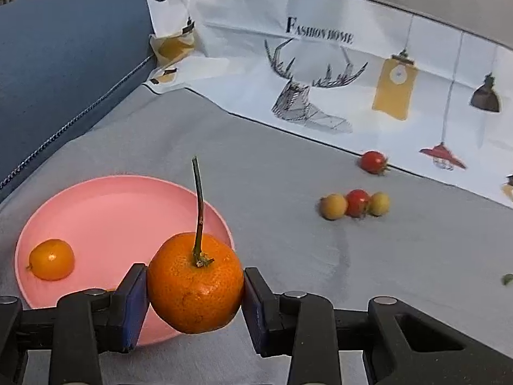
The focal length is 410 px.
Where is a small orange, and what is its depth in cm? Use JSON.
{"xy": [52, 259], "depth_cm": 33.5}
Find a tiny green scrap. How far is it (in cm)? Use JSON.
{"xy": [508, 279], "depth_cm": 35.9}
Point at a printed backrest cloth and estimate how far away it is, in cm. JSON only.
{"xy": [390, 77], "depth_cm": 60.9}
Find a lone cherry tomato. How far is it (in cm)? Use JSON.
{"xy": [373, 161], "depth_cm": 49.0}
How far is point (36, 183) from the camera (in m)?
0.41
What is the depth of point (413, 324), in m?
0.08
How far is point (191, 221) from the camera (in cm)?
40.6
